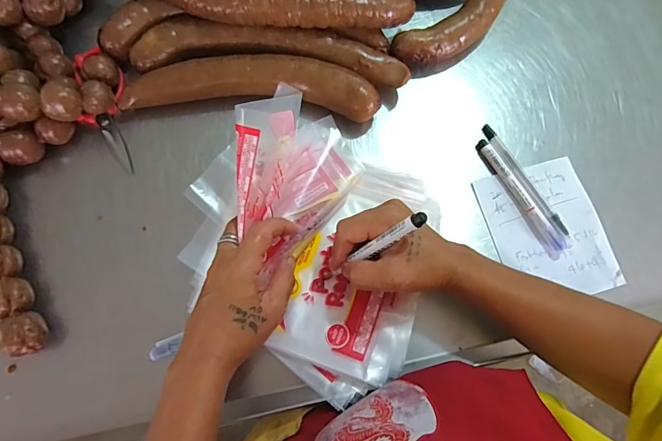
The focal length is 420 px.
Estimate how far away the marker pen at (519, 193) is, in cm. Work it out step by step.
Edges: (484, 138), (562, 251)
True span across the line of sight ~ 13.8 cm
Span in pixels = sqrt((562 - 484)**2 + (251 - 138)**2) = 137 px
Depth = focal length * true span / span in pixels = 420 * 13.8 / 137 = 42.3 cm
